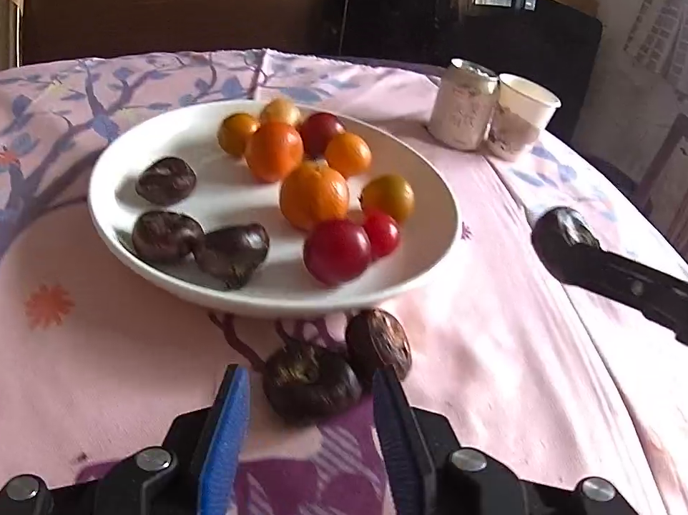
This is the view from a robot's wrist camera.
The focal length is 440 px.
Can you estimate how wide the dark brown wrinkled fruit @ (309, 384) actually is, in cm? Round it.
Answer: About 4 cm, judging by the image.
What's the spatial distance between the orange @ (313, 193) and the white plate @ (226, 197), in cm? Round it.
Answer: Looks like 7 cm.
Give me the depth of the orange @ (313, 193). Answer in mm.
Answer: Around 272 mm.
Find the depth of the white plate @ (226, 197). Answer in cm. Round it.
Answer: It's roughly 31 cm from the lens.
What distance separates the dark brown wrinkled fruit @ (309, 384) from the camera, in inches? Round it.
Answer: Around 8 in.
